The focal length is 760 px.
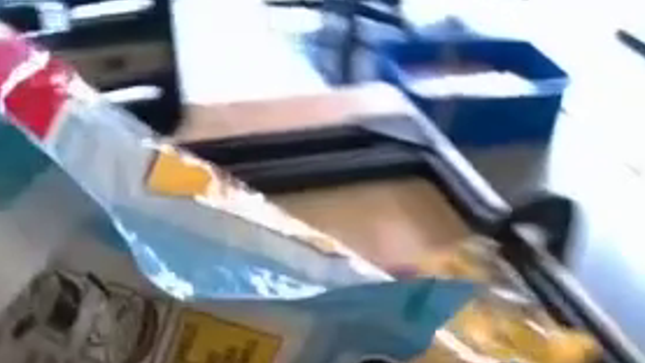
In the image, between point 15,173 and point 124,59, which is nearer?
point 15,173

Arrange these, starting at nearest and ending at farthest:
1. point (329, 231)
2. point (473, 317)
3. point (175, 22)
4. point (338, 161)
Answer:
point (175, 22), point (473, 317), point (329, 231), point (338, 161)

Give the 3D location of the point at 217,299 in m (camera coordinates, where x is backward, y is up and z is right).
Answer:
(-0.093, -0.015, -0.013)

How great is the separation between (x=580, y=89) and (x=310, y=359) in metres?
3.00

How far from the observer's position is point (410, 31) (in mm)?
3142

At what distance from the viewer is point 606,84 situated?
2980 millimetres

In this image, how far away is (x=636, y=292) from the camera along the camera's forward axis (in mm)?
1900

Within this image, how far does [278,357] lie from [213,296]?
0.01m

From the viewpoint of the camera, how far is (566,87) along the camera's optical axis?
246.5cm

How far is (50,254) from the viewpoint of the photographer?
92 millimetres

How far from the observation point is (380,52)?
2739 mm

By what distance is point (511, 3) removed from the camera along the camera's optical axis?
3.65 metres

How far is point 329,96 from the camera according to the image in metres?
0.77

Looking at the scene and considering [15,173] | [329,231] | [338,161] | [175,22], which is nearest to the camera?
[15,173]

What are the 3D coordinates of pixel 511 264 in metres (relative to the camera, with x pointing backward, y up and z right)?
(-0.536, -0.059, 0.130)

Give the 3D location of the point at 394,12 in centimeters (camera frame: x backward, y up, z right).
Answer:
(-328.4, 69.3, 29.1)

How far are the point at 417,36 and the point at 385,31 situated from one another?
0.29 metres

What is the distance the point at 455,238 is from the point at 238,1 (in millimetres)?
2924

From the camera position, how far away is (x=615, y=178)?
238.6 centimetres

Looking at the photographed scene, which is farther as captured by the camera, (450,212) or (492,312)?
(450,212)

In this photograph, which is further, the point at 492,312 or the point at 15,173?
the point at 492,312

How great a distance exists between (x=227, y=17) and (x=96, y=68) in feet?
10.14
